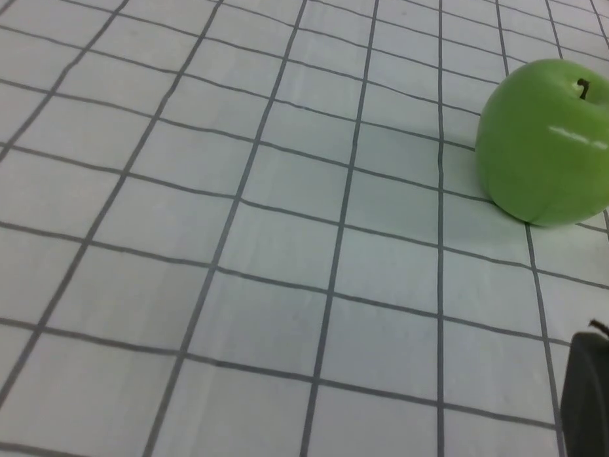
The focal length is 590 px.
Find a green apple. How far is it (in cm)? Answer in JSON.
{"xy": [562, 125], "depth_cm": 26.3}
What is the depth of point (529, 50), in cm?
44.1
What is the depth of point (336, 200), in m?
0.284
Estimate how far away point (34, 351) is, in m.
0.199
